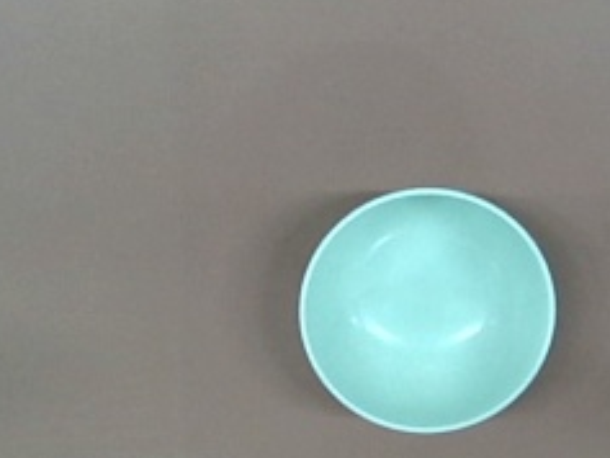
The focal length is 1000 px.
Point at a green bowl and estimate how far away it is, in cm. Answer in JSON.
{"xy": [425, 304], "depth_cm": 58.1}
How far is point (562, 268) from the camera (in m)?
0.578
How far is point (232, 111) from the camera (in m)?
0.557
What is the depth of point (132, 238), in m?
0.573
